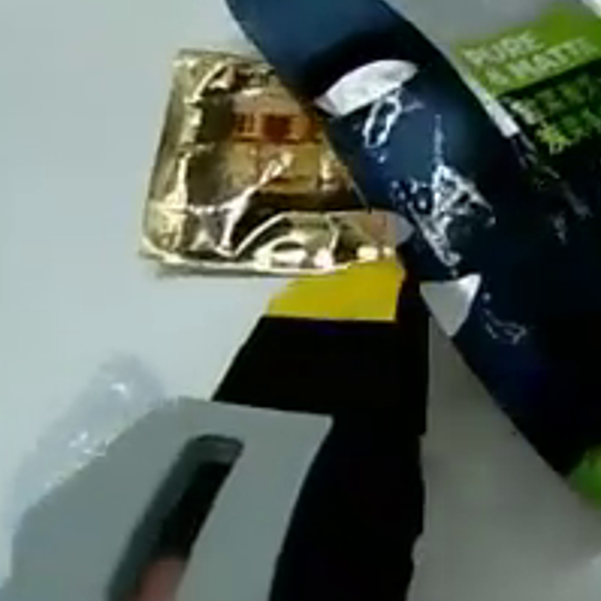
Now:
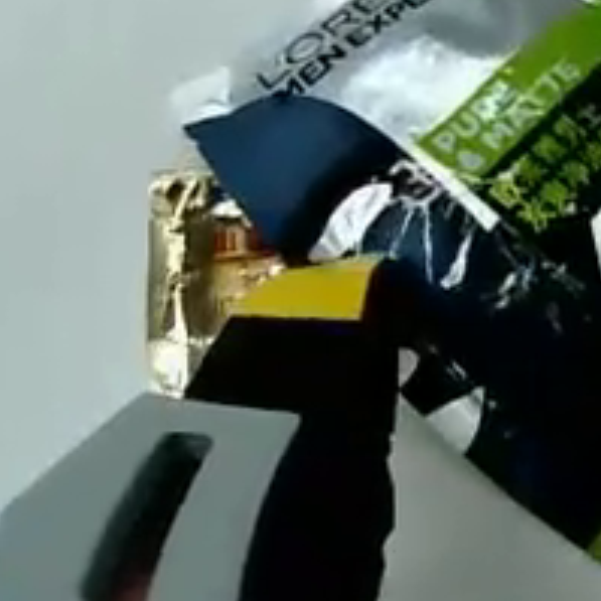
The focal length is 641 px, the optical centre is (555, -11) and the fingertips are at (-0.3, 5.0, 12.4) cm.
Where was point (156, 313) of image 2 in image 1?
[160, 175]
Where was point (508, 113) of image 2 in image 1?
[534, 57]
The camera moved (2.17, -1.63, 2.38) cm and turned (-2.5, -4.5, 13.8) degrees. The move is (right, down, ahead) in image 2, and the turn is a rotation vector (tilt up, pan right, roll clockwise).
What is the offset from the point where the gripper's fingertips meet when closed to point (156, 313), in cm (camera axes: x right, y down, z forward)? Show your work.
In image 1: (160, 175)
Lens distortion: too large to triangulate
Estimated depth: about 11.6 cm
Right of the camera: about -9.5 cm
Down from the camera: about 7.7 cm
Offset = (right, down, depth) - fingertips = (-9.5, 7.7, 11.6) - (-0.3, 5.0, 12.4) = (-9.2, 2.7, -0.8) cm
If I closed now, would that point be between the fingertips? no
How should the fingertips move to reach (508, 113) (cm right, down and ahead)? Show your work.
In image 1: (534, 57)
Lens distortion: small
Without the rotation = (534, 57) rotated by (2.5, 4.5, -13.8) degrees = (597, 26)
Shift in x = 597 - 508 = 89 px
Pixels from centre = 597 - 555 = 42 px
Depth = (focal length * move right - pixels from centre * move ahead) / shift = (641 * 2.17 - 42 * 2.38) / 89 = (1390.97 - 99.96) / 89 = 1291.01 / 89 = 14.5 cm
Right of the camera = (x - centre x) * depth / focal length = (508 - 555) * 14.5 / 641 = -1.1 cm
Down from the camera = (y - centre y) * depth / focal length = (113 - (-11)) * 14.5 / 641 = 2.8 cm
Offset = (right, down, depth) - fingertips = (-1.1, 2.8, 14.5) - (-0.3, 5.0, 12.4) = (-0.8, -2.2, 2.1) cm
If I closed now, would that point be between the fingertips? no
